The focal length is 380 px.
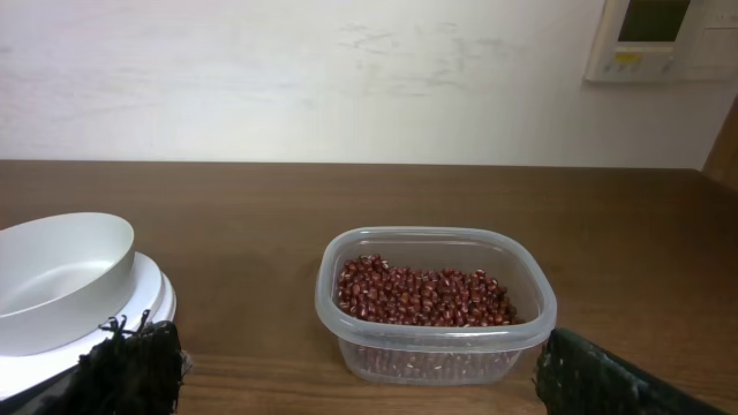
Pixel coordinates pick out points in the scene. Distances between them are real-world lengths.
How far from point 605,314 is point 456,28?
1.344 feet

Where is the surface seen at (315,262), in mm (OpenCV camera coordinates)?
(-53, 59, 398)

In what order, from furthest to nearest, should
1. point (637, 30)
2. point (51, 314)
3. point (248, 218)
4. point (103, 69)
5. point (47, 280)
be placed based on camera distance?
point (103, 69) > point (637, 30) > point (248, 218) > point (47, 280) > point (51, 314)

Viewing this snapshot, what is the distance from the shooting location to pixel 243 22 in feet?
1.732

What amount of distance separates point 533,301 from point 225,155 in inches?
20.89

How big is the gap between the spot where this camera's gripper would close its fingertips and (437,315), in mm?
184

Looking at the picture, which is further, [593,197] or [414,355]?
[593,197]

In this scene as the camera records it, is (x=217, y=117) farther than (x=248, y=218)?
Yes

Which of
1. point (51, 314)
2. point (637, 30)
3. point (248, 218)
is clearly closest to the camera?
point (51, 314)

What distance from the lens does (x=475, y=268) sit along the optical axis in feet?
1.047

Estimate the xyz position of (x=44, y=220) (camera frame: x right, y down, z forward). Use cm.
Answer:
(-26.0, 1.1, 29.9)

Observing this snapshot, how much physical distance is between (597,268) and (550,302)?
19.6 centimetres

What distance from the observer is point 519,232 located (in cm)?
45.6

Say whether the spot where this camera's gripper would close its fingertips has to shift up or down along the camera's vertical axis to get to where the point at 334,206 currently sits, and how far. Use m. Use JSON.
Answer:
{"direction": "up", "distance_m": 0.035}

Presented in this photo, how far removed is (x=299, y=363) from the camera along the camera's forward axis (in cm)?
28.8

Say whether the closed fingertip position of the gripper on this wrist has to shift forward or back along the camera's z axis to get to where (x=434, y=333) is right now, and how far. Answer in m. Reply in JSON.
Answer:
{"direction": "forward", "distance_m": 0.125}

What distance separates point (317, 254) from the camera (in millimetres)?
411

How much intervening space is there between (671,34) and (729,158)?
231mm

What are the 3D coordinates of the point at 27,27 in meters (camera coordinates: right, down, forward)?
(-0.487, -0.259, 0.535)

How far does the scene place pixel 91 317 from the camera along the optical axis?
0.822 feet

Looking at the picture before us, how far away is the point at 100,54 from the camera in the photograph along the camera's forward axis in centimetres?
55.1

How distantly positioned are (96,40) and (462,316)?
2.057ft

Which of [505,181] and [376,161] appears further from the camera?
[376,161]

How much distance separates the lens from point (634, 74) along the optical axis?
54.5 cm

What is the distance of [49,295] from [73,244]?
1.68 inches

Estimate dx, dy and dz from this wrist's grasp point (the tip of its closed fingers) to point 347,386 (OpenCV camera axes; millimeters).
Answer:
(-13, 96, 177)

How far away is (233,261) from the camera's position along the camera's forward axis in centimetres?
39.9
